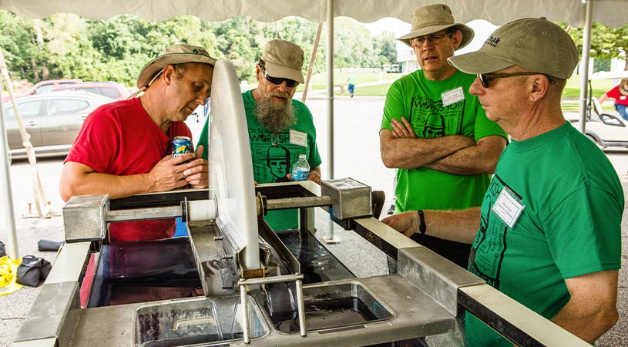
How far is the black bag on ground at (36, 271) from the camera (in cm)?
407.0
